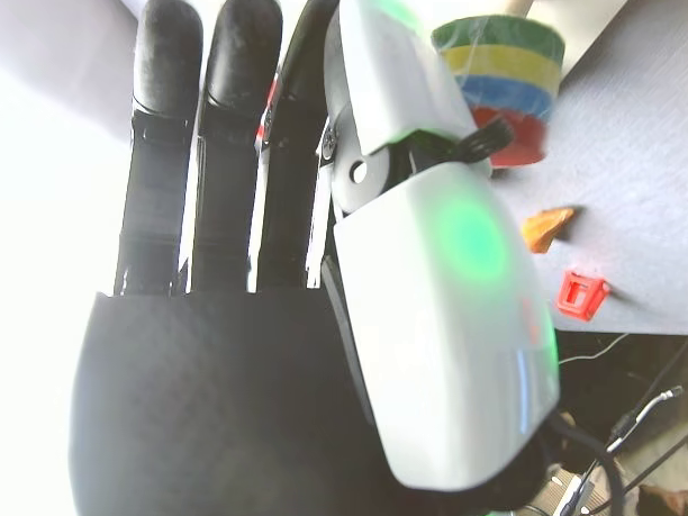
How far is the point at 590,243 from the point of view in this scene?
11.12 inches

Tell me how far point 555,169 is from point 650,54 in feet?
0.310

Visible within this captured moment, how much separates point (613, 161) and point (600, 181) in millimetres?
23

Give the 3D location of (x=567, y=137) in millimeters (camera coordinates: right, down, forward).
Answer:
(114, -62, 179)

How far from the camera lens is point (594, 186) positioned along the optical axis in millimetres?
207

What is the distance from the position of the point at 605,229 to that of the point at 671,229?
0.141ft

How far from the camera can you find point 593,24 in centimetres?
11.8

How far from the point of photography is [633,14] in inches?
4.29

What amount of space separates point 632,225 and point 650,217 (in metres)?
0.018

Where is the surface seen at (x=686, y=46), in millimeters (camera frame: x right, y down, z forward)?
(112, -70, 110)

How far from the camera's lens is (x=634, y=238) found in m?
0.241

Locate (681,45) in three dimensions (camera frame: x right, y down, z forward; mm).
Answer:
(111, -70, 111)

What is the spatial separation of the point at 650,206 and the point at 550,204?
6.3cm

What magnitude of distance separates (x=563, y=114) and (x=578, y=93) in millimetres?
16

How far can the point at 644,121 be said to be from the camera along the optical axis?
147mm

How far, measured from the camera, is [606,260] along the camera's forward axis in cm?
29.7

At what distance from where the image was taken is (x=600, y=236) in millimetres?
263

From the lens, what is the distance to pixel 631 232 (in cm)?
23.6
